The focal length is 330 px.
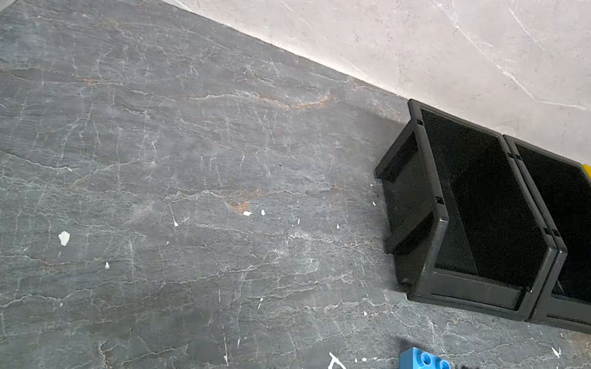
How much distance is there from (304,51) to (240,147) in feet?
0.79

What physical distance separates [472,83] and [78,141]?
20.87 inches

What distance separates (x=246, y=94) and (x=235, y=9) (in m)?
0.16

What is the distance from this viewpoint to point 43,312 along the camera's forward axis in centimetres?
19.7

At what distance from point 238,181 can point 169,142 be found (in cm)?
7.1

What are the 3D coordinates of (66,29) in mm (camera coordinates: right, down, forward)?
(-232, -146, 353)

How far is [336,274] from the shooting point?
277 millimetres

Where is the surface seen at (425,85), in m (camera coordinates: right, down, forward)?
(0.208, -0.145, 0.529)

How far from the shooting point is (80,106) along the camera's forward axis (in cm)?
29.9

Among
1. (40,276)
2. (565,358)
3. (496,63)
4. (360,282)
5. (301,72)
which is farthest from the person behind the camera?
(496,63)

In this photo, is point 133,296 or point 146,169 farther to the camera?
point 146,169

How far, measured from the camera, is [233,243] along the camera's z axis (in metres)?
0.27

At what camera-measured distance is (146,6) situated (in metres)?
0.42

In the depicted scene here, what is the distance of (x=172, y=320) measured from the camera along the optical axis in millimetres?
216

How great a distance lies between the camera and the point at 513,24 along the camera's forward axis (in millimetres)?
460

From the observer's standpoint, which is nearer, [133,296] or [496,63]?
[133,296]

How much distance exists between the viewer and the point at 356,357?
9.43 inches

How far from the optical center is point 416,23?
1.540 feet

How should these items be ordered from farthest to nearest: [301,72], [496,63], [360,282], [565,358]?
[496,63]
[301,72]
[565,358]
[360,282]

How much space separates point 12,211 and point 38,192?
20 millimetres

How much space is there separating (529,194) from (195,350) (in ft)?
1.03

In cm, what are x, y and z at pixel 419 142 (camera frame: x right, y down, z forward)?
(11.2, -3.4, 29.3)

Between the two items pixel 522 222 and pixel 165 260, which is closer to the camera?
pixel 165 260
